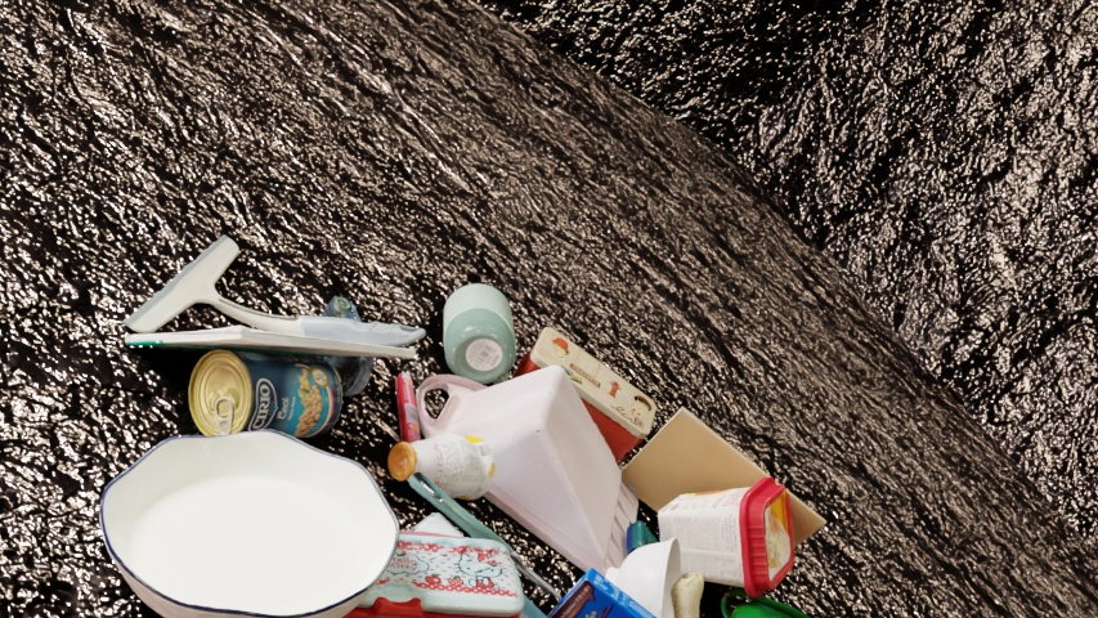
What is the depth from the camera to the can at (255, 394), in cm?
101.4
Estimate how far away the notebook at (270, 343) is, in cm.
104.9
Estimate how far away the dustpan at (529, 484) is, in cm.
128.4
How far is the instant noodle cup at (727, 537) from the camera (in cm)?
129.6
